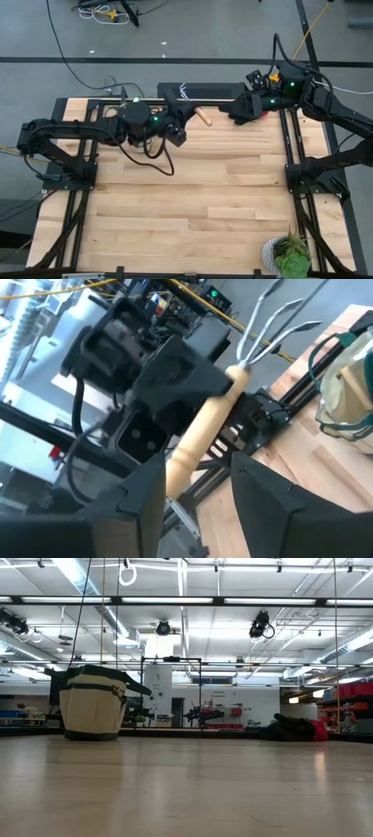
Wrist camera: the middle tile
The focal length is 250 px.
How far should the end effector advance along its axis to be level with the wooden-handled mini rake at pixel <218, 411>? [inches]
2.1 in
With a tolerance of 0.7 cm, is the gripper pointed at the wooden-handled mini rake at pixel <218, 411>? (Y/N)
N
